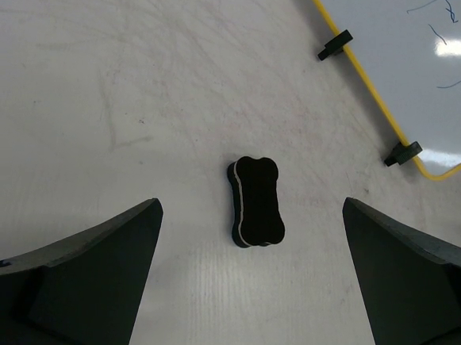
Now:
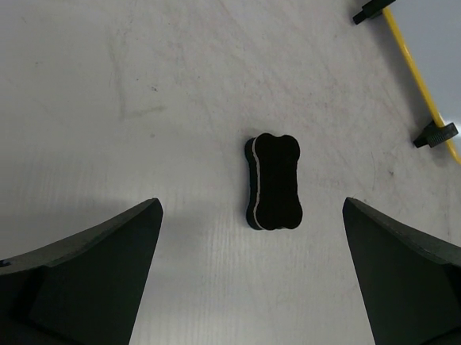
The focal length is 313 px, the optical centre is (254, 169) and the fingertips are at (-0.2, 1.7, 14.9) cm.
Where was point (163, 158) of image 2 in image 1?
[151, 183]
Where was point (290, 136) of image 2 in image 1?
[268, 158]
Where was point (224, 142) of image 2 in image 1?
[207, 167]
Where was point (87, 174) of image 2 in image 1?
[80, 199]
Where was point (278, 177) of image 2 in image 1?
[260, 195]
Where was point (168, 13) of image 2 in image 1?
[153, 56]
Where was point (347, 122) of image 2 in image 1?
[321, 146]
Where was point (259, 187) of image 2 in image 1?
[242, 206]
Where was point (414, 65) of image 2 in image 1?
[376, 93]
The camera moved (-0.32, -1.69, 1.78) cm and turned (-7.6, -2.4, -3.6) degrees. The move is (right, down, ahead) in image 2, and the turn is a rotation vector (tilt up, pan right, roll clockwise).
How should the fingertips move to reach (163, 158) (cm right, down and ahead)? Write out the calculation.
In image 1: (151, 183)
Lens distortion: small
With the camera's turn undone = (151, 183) rotated by (7.6, 2.4, 3.6) degrees = (166, 135)
Shift in y = 135 - 158 = -23 px
Pixels from centre = 135 - 169 = -34 px
Depth = (focal length * move down - pixels from centre * move ahead) / shift = (313 * (-1.69) - (-34) * 1.78) / (-23) = (-528.97 - (-60.52)) / (-23) = -468.45 / (-23) = 20.4 cm
Right of the camera = (x - centre x) * depth / focal length = (163 - 254) * 20.4 / 313 = -5.9 cm
Down from the camera = (y - centre y) * depth / focal length = (158 - 169) * 20.4 / 313 = -0.7 cm
From the fingertips = (right, down, depth) - fingertips = (-5.9, -0.7, 20.4) - (-0.2, 1.7, 14.9) = (-5.7, -2.4, 5.5) cm
If I closed now, would that point be between the fingertips? no
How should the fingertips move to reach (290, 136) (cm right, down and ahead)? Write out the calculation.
In image 1: (268, 158)
Lens distortion: small
With the camera's turn undone = (268, 158) rotated by (7.6, 2.4, 3.6) degrees = (283, 117)
Shift in y = 117 - 136 = -19 px
Pixels from centre = 117 - 169 = -52 px
Depth = (focal length * move down - pixels from centre * move ahead) / shift = (313 * (-1.69) - (-52) * 1.78) / (-19) = (-528.97 - (-92.56)) / (-19) = -436.41 / (-19) = 23.0 cm
Right of the camera = (x - centre x) * depth / focal length = (290 - 254) * 23.0 / 313 = 2.6 cm
Down from the camera = (y - centre y) * depth / focal length = (136 - 169) * 23.0 / 313 = -2.4 cm
From the fingertips = (right, down, depth) - fingertips = (2.6, -2.4, 23.0) - (-0.2, 1.7, 14.9) = (2.8, -4.1, 8.1) cm
If I closed now, would that point be between the fingertips? no
